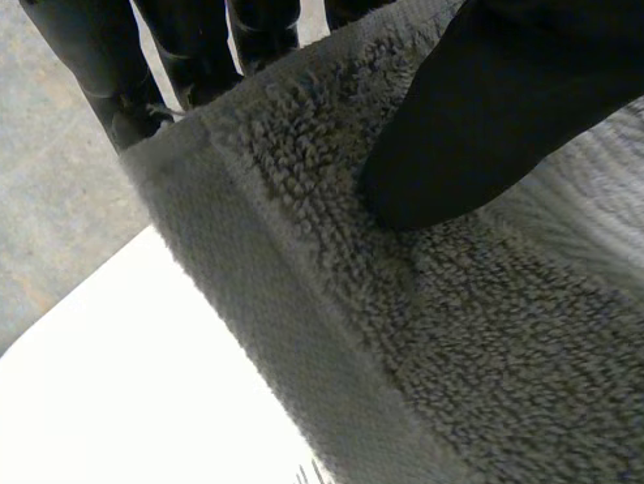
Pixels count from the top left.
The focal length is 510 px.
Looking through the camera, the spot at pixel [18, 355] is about 19.7 in away.
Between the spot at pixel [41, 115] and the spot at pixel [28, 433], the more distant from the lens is the spot at pixel [41, 115].
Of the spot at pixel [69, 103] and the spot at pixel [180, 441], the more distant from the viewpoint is the spot at pixel [69, 103].
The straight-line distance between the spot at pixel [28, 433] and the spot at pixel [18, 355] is 6.6 in.
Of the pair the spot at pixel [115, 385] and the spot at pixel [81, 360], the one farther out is the spot at pixel [81, 360].
